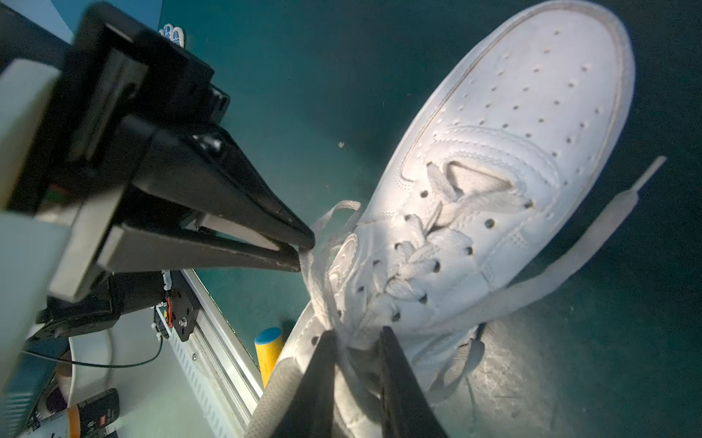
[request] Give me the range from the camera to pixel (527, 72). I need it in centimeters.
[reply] Approximately 10.2 centimeters.
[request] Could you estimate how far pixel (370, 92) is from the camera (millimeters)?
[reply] I'd say 208 millimeters.
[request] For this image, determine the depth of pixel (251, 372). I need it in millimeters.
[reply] The depth is 293 millimeters.
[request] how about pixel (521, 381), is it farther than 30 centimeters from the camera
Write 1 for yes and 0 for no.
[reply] 0
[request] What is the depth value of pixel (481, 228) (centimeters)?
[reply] It's about 9.5 centimeters away.
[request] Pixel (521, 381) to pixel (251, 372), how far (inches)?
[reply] It comes to 11.0 inches.
